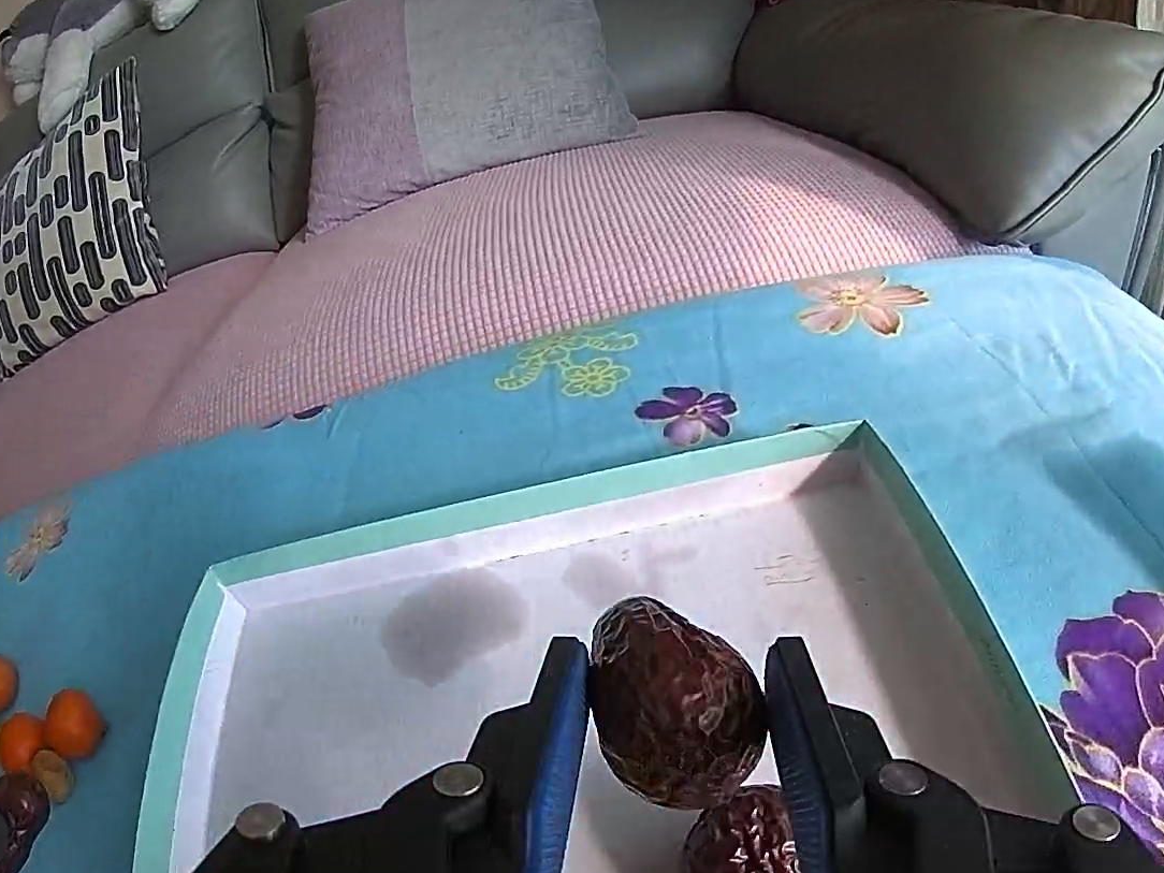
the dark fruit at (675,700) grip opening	0.04 m.
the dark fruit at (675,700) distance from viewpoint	0.11 m.
